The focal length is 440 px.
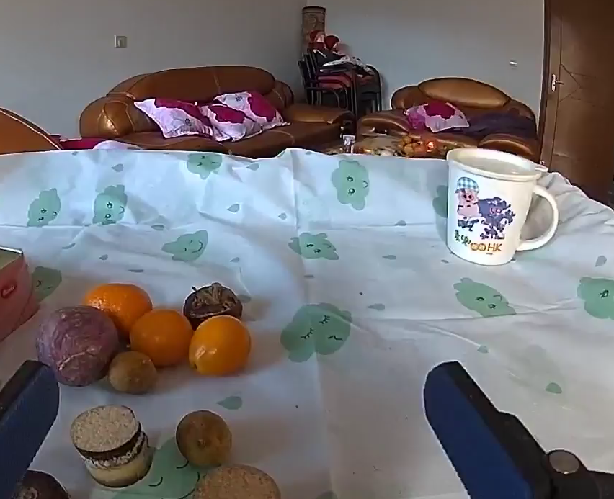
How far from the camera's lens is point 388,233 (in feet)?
1.555

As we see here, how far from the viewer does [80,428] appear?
0.568ft

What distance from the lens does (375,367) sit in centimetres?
26.9

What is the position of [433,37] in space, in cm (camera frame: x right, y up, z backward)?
(133.9, 209.6, -397.9)

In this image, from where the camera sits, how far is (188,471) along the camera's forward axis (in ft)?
0.624

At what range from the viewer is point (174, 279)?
358 millimetres

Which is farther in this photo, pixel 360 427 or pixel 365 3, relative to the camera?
pixel 365 3

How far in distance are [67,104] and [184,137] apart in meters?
0.883

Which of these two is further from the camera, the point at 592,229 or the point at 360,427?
the point at 592,229

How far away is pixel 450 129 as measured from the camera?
336.5 centimetres

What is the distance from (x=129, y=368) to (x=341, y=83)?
4.203 m

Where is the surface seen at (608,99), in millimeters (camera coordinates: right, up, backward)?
(2993, 1385, -3386)

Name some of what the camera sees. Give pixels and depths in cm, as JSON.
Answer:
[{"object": "dark wrinkled fruit", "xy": [211, 304], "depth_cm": 29.7}, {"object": "round purple fruit", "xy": [76, 343], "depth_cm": 21.3}]

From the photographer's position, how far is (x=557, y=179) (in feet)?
1.539

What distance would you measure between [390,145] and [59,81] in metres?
2.086

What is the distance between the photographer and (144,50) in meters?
2.869

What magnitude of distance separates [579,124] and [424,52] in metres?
1.739

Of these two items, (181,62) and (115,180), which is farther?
(181,62)
